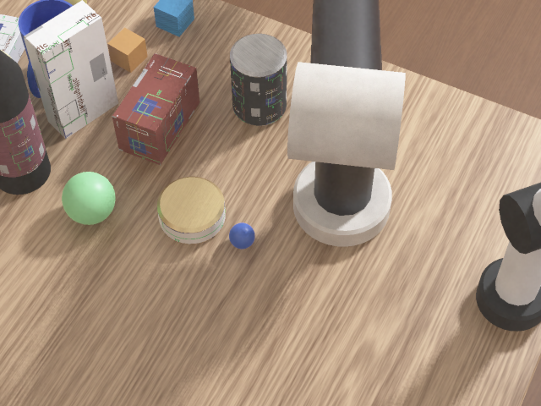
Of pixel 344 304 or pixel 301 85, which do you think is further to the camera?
pixel 344 304

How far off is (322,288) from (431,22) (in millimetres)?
1225

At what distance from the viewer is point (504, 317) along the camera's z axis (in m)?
1.249

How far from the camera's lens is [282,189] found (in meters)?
1.388

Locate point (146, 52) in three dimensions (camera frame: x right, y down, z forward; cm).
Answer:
(-17.5, -21.3, 150.7)

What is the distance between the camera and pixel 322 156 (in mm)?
1010

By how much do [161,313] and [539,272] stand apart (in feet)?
1.466

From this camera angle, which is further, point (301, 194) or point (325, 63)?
point (301, 194)

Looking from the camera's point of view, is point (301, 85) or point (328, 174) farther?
point (328, 174)

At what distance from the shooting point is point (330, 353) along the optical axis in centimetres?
125.8

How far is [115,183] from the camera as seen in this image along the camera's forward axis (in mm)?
1395

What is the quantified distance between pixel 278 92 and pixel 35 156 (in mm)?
324

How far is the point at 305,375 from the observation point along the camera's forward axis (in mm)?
1243

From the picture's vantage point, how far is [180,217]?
1.323m

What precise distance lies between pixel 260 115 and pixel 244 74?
81mm

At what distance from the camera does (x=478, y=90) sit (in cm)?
227.3

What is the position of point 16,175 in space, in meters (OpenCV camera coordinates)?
(-0.322, -0.035, 1.351)
